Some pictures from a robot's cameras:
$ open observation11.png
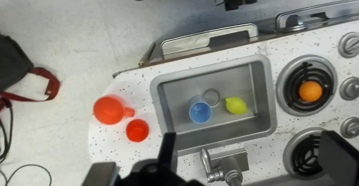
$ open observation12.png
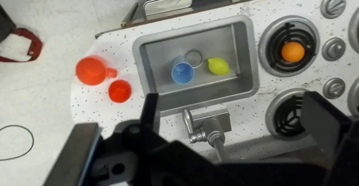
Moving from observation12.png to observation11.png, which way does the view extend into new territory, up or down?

up

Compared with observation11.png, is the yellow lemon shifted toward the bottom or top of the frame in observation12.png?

top

